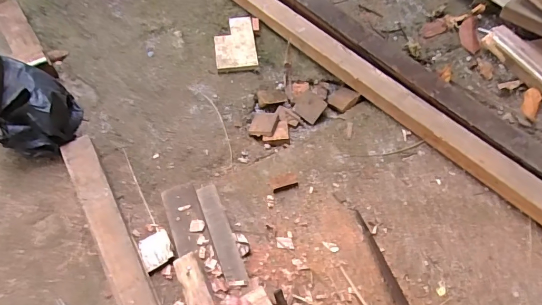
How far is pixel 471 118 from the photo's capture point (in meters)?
0.846

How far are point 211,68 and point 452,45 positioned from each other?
2.026ft

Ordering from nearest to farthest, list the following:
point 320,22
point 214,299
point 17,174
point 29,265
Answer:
1. point 214,299
2. point 29,265
3. point 17,174
4. point 320,22

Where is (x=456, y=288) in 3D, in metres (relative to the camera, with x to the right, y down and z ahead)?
(0.332, 0.243, 0.715)

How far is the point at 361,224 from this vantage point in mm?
763

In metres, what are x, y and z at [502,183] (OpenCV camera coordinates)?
(0.448, 0.060, 0.772)

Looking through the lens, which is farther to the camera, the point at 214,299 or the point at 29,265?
the point at 29,265

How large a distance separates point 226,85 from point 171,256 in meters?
0.417

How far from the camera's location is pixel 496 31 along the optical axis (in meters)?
0.968

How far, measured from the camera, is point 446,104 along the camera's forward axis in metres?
0.866

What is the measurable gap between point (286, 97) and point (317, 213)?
309mm

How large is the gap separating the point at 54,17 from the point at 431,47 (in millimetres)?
969

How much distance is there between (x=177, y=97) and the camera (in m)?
0.915

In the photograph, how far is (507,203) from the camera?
790 mm

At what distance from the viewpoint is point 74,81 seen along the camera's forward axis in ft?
3.042

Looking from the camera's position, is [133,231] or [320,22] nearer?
[133,231]

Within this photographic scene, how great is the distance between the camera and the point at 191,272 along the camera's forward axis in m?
0.637

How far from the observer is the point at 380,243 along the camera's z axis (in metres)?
0.751

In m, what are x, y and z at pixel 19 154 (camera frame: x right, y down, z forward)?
(-0.530, 0.005, 0.841)

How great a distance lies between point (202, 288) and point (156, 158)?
31.6cm

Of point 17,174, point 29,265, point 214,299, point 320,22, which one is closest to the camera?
point 214,299

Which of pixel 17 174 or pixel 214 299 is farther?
pixel 17 174

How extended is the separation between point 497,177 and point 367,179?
246mm
